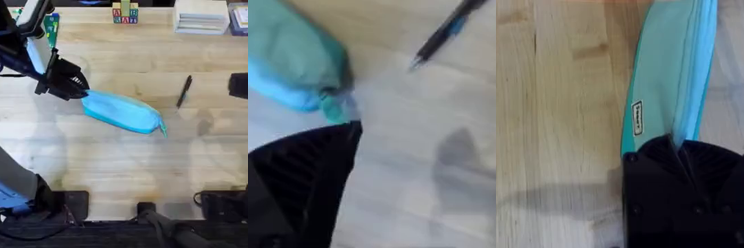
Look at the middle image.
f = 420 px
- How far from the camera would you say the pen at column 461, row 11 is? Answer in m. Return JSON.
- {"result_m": 0.391}
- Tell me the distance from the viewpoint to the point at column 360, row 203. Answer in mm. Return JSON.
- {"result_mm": 428}
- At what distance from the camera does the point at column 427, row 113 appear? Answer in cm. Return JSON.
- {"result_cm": 40.7}
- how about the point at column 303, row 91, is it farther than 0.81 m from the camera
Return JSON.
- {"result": false}
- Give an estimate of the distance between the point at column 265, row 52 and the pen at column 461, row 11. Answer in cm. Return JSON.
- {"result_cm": 18.1}
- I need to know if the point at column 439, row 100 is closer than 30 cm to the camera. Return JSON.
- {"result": false}
